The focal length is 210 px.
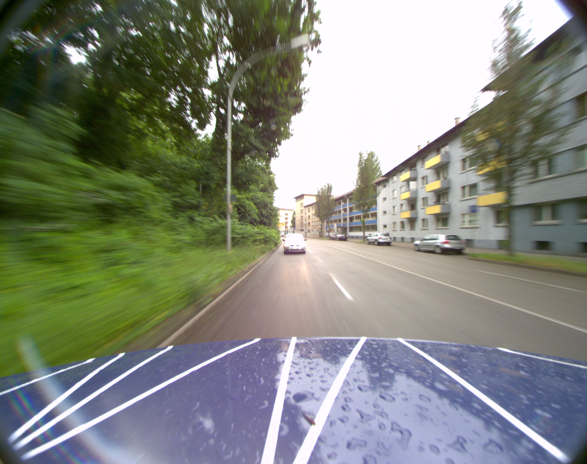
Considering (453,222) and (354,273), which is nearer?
(354,273)

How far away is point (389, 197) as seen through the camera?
127ft

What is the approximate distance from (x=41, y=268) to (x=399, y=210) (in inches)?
1442

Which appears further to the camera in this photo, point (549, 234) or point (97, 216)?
point (549, 234)

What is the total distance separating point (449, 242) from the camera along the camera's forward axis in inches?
584

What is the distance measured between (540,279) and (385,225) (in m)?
33.8

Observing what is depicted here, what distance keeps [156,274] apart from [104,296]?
0.90m

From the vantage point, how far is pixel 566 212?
1162 centimetres

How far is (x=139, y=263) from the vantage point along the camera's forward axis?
585 cm

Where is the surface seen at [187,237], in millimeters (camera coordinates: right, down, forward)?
(-4963, 137, 9526)

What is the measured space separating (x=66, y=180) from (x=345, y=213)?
59191 mm

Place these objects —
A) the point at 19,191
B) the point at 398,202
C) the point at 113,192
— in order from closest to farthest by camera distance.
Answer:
the point at 19,191
the point at 113,192
the point at 398,202

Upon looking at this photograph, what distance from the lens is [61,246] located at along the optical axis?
427cm

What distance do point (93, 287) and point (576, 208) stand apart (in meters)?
20.5

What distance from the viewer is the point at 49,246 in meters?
4.16

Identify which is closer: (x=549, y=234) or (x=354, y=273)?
(x=354, y=273)

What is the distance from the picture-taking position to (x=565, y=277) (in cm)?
779

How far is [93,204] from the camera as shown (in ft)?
20.3

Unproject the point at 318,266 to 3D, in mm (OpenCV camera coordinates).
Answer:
(1246, 1721, 11000)

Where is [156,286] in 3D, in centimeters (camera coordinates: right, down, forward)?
(-286, 109, 427)

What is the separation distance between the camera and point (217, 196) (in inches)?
535

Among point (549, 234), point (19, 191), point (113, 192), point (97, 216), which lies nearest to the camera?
point (19, 191)

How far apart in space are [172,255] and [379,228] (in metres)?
41.0
